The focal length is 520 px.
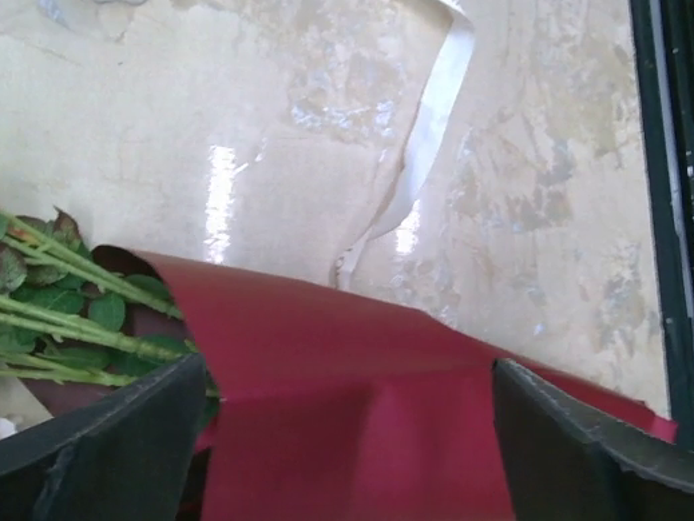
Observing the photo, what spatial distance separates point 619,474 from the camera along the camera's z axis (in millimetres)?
71

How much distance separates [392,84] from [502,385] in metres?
0.306

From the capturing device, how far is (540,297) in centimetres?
37.5

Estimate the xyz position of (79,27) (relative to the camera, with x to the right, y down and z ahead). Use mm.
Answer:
(-175, -153, 355)

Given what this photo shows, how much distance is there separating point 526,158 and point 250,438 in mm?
315

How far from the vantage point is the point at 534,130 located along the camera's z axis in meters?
0.407

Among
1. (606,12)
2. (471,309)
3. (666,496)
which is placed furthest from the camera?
(606,12)

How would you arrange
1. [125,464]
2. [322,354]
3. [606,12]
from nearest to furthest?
[125,464] < [322,354] < [606,12]

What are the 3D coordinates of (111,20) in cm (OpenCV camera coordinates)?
(-15.7, -16.0, 36.0)

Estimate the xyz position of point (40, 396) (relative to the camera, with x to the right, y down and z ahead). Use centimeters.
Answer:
(-17.2, 7.7, 29.8)

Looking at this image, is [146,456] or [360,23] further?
[360,23]

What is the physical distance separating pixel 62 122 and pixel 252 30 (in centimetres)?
14.2

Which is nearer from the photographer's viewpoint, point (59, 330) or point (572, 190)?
point (59, 330)

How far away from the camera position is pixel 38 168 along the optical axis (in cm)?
32.9

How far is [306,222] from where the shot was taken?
0.353 meters

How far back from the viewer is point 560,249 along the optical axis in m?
0.388

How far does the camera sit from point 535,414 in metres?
0.106

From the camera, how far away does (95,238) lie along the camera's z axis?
0.325 metres

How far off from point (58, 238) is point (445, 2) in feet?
1.082

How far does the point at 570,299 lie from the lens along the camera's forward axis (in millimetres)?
379

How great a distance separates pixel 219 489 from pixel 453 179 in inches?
10.94

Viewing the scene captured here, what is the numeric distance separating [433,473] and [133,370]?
0.582 ft

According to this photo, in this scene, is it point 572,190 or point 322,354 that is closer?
point 322,354
